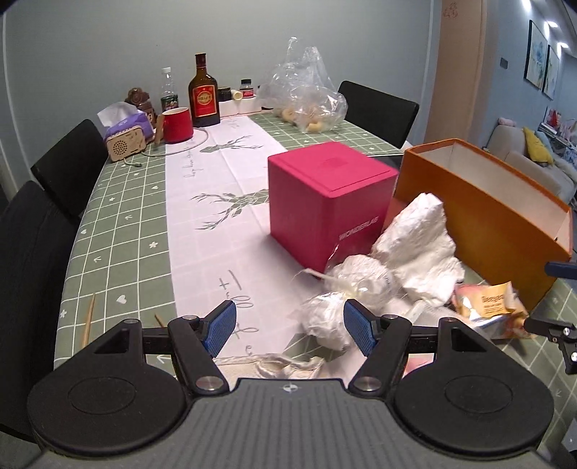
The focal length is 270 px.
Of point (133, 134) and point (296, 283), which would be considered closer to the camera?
point (296, 283)

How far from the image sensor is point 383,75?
1132 millimetres

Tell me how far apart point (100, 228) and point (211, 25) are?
82.0 cm

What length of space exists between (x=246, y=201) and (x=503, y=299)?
0.415 m

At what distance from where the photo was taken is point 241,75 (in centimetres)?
88.9

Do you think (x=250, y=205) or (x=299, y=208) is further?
(x=250, y=205)

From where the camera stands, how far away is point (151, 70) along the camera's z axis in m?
0.728

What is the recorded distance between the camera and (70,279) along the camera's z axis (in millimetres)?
305

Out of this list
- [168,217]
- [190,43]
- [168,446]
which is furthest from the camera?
[190,43]

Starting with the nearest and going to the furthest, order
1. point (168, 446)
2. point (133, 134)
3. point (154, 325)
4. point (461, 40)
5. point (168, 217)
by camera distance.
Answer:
point (168, 446) < point (154, 325) < point (168, 217) < point (133, 134) < point (461, 40)

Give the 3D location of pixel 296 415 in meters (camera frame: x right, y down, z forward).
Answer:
(0.002, 0.038, 0.050)

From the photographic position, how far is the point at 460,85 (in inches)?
73.70

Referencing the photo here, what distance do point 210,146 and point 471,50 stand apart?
101.12 inches

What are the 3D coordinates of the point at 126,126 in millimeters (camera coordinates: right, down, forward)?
(-468, -329, 620)

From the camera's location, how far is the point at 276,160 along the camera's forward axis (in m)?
0.309

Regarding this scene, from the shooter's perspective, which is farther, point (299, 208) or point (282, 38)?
point (282, 38)

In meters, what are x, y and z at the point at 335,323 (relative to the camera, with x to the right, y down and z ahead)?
(0.039, 0.070, 0.218)

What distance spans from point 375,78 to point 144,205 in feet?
4.030

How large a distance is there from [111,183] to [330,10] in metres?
1.070

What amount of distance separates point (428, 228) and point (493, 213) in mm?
101

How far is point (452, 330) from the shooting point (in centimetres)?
8.1

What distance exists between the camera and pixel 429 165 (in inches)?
13.61

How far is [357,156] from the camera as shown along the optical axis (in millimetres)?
328
